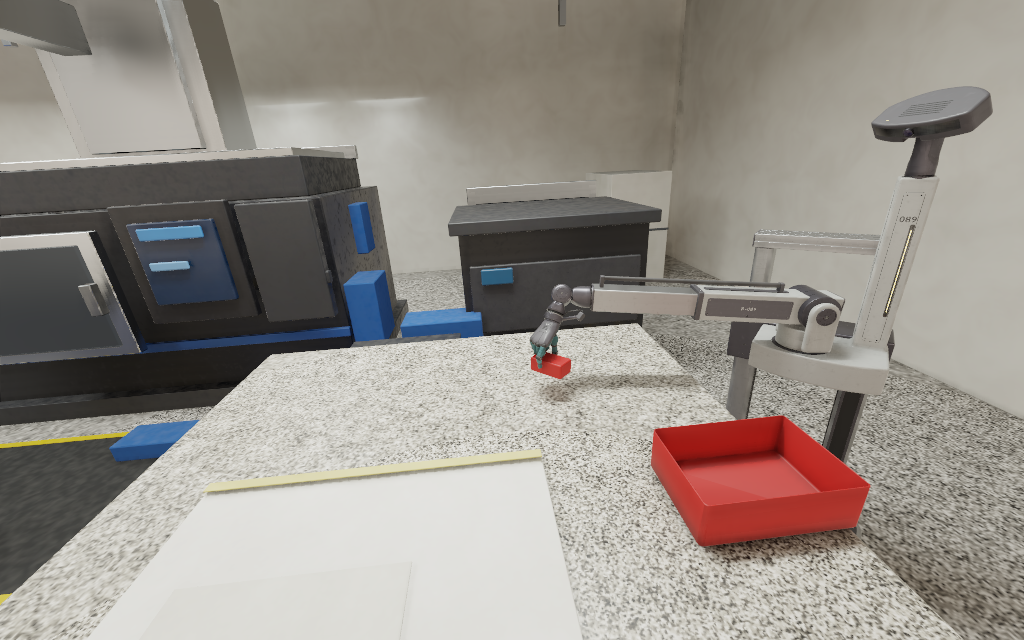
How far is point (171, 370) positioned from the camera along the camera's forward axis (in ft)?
9.744

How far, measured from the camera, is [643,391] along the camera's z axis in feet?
4.352

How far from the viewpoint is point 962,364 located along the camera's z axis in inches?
103.44

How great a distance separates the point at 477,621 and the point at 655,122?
678.9cm

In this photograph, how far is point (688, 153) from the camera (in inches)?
227.04

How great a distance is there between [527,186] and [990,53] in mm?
2921

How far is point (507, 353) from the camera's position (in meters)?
1.650

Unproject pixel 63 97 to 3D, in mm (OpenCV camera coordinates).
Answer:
(-3634, -1803, 3205)

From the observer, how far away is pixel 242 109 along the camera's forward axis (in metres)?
3.734

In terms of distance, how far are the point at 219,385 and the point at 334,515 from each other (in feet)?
9.055

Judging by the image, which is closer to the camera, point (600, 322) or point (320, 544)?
point (320, 544)

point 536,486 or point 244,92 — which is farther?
point 244,92

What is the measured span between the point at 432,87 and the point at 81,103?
371.0 centimetres

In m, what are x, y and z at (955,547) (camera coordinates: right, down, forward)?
(1.844, 0.946, 1.645)

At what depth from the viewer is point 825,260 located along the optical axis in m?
3.611

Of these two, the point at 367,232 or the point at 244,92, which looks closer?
the point at 367,232

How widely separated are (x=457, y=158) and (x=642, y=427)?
5.675m

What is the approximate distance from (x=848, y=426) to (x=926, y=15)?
123.92 inches

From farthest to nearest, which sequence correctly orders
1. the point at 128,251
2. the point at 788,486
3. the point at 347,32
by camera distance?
the point at 347,32 > the point at 128,251 > the point at 788,486

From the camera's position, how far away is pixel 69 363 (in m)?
2.883

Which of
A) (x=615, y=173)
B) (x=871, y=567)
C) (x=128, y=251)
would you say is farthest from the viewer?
(x=615, y=173)

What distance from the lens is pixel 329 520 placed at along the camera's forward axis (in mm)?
891

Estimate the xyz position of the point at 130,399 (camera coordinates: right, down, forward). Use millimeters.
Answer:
(-2815, 587, 2919)
